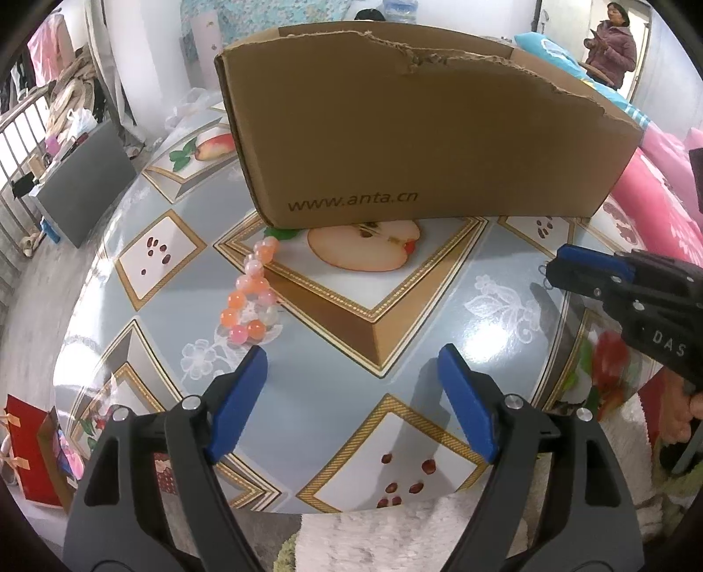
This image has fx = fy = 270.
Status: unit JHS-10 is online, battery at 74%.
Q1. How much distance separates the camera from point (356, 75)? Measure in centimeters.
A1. 9

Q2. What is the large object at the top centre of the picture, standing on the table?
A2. A cardboard box

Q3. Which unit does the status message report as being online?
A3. The unit reported as online is JHS-10.

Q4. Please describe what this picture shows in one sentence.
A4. A gripper with blue pads faces a table with a fruit-patterned cover, on which a beaded bracelet lies in front of an open cardboard box, while a second gripper is visible on the right and a person stands in the background.

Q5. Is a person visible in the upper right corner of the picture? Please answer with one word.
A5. Yes

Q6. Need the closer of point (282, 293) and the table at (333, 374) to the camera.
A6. table at (333, 374)

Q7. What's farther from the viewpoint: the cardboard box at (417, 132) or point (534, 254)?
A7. point (534, 254)

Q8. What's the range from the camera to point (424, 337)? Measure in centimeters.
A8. 13

